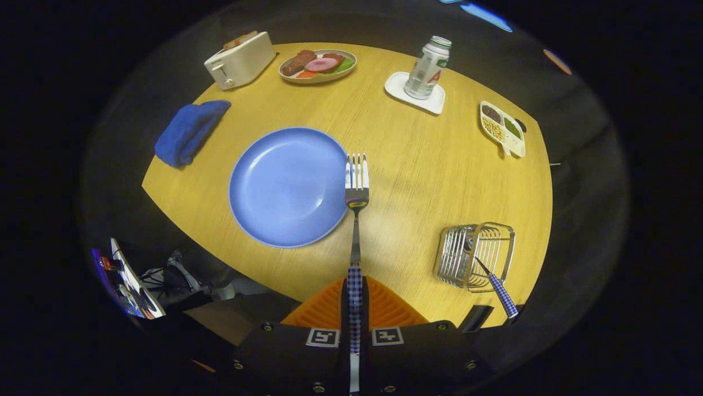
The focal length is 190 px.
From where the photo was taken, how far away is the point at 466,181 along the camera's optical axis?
0.301 m

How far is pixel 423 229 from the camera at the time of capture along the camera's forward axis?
28.1 centimetres

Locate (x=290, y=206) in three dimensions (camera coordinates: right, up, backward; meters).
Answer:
(-0.097, -0.015, -0.287)

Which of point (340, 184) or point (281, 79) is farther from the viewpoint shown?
point (281, 79)

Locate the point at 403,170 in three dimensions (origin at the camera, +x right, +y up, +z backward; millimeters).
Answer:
(88, 54, -307)

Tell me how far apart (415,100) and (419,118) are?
6.6 cm

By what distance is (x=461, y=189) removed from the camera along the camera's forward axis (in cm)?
29.7

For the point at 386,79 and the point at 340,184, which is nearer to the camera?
the point at 340,184

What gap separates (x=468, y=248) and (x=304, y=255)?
25.2 centimetres

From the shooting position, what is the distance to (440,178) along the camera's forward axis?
0.303 meters

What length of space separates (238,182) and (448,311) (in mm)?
451

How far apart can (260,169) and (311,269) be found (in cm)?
21.2

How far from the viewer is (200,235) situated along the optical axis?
11.24 inches

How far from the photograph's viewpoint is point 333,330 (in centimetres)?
6.2

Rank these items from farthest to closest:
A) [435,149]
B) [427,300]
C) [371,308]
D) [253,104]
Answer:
[253,104]
[435,149]
[427,300]
[371,308]

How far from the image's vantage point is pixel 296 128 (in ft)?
0.955

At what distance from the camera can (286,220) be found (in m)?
0.279
